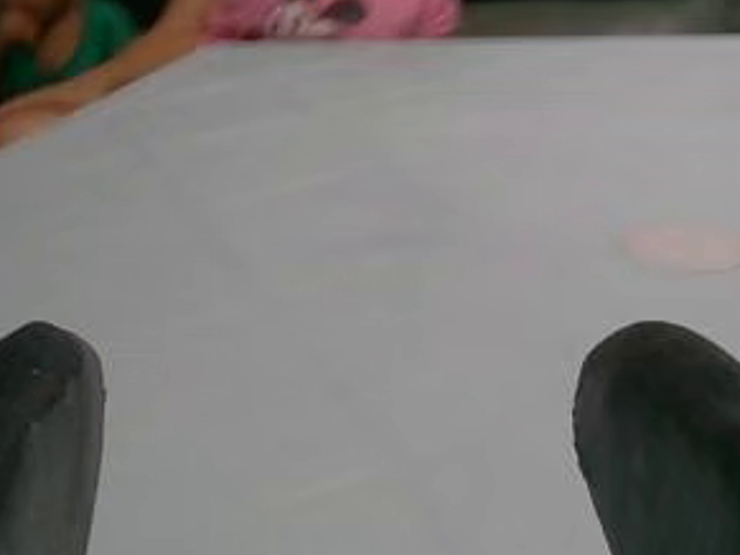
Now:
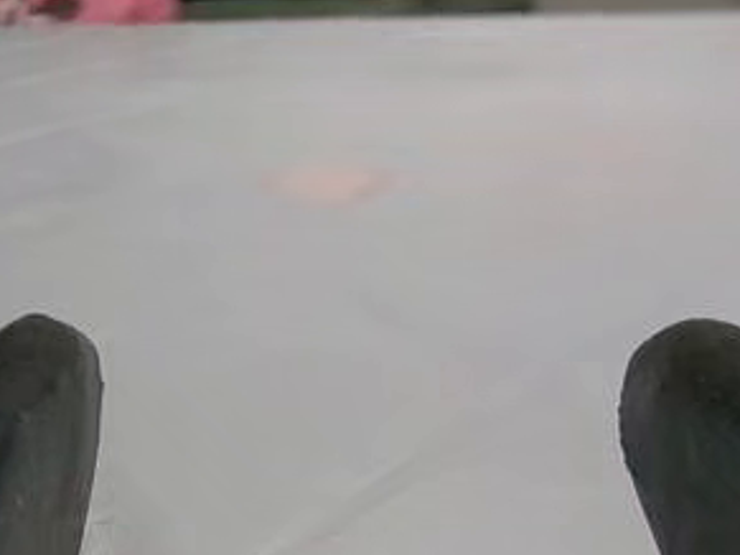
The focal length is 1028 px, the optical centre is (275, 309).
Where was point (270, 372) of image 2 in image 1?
hidden
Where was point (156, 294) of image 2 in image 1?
[524, 371]
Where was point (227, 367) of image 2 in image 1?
hidden
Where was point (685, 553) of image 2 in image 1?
on the gripper
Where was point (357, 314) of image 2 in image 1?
out of view
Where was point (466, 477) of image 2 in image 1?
out of view
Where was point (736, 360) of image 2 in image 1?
on the gripper
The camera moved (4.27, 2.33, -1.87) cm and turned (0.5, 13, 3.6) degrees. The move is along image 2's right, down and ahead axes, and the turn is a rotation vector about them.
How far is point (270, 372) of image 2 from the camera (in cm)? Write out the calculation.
Same point in image 1: hidden, so can't triangulate
Depth ≈ 28.0 cm
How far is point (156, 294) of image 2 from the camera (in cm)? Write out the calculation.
Same point in image 1: (524, 371)
Lens distortion: small
Corrected for the turn = (524, 371) rotated by (-0.5, -13, -3.6) degrees = (290, 370)
Disparity in x = 290 - 156 = 134 px
Pixels from centre = 290 - 275 = 15 px
Depth = (focal length · move right - pixels from centre · move ahead) / disparity = (1028 · 4.27 - 15 · (-1.87)) / 134 = (4389.56 - (-28.05)) / 134 = 4417.61 / 134 = 33.0 cm
